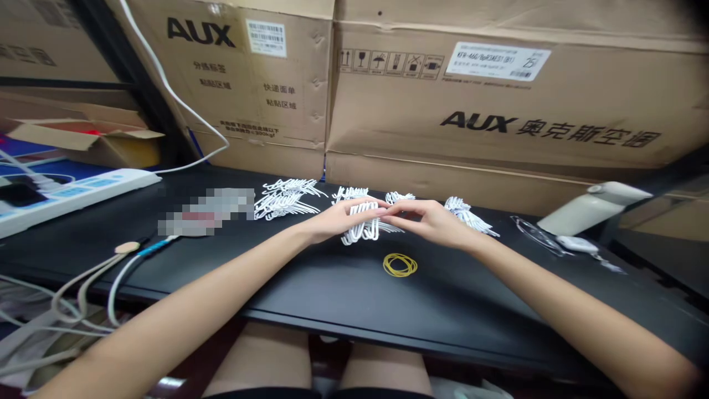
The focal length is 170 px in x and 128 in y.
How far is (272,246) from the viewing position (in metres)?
0.22

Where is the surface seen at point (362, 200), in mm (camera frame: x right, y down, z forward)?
(13, 0, 272)

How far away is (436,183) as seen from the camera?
480 millimetres

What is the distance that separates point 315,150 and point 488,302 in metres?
0.53

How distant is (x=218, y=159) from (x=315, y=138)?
12.69 inches

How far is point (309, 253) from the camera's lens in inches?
11.47

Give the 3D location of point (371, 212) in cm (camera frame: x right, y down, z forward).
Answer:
(2.5, 2.2, 24.0)

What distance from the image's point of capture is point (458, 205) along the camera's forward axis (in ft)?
1.38

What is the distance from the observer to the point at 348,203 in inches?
10.53

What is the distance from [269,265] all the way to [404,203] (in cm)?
20.2

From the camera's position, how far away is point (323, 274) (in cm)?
27.2

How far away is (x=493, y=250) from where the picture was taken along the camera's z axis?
196 millimetres

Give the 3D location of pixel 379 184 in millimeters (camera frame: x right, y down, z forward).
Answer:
(72, -61, 491)

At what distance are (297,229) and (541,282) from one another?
29.0 centimetres

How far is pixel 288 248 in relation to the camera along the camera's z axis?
22.6 cm

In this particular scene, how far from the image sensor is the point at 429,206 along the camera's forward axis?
8.79 inches
